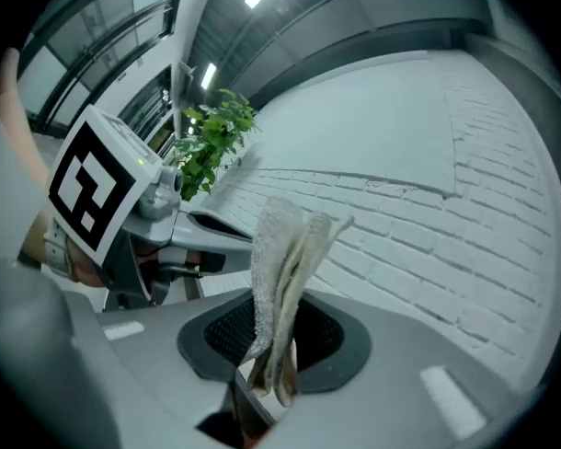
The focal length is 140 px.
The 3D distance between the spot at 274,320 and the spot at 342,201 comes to 39.2 centimeters.
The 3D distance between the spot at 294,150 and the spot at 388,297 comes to 76.4 centimeters.
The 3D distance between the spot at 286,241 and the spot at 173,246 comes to 8.0 centimeters.
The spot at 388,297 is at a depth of 22.7 centimeters.
